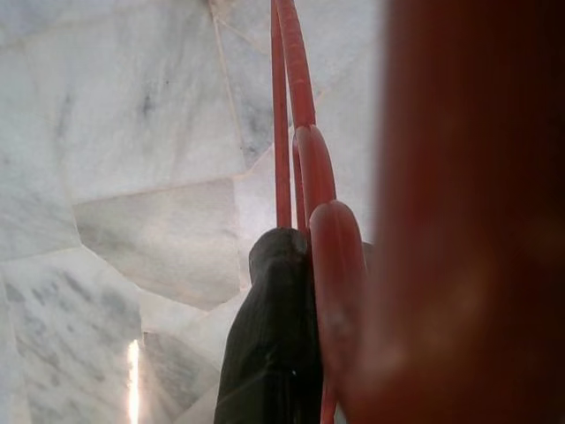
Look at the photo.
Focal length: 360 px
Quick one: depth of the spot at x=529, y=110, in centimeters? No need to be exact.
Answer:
13cm
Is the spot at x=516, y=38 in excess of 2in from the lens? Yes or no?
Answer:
Yes
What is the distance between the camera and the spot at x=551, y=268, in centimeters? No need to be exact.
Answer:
10cm
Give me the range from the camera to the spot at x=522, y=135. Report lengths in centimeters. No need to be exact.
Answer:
12cm
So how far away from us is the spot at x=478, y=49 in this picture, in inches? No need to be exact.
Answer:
6in
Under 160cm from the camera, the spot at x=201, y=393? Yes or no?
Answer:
Yes
